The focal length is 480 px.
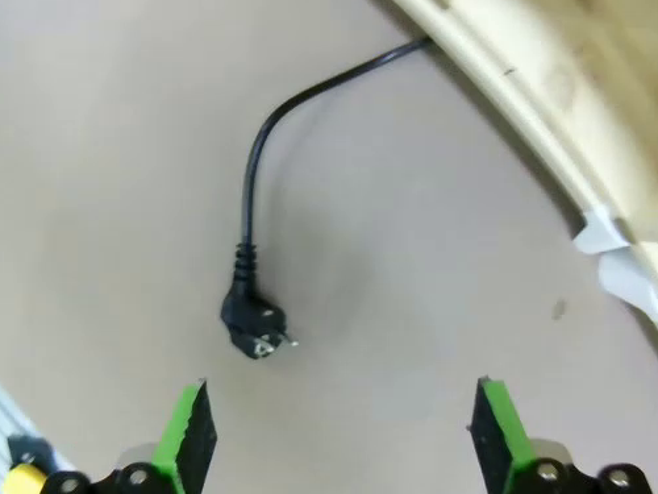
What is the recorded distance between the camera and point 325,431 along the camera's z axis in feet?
1.056

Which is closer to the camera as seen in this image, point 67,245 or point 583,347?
point 67,245

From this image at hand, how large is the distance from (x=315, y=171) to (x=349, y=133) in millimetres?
35

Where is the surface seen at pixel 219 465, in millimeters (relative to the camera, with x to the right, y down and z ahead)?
(-81, 160, 319)

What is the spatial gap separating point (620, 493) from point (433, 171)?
261 mm

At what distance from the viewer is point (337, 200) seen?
1.034 feet

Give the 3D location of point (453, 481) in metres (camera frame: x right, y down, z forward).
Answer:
(0.096, 0.180, 0.330)

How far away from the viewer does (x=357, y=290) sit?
0.319 meters

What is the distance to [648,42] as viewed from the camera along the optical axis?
25.1 centimetres

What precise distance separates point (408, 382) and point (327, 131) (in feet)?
0.597

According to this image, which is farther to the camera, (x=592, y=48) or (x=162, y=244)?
(x=162, y=244)

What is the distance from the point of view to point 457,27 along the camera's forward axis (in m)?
0.259

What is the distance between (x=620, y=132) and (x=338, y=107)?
186 millimetres

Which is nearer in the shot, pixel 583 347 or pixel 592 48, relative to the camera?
pixel 592 48

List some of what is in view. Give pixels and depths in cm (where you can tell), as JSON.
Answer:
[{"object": "cord", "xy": [254, 160]}, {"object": "plug", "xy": [254, 326], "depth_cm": 28.3}]

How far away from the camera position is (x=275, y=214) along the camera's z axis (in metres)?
0.313

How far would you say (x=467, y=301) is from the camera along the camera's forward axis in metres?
0.323

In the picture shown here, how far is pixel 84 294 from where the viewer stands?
307 mm
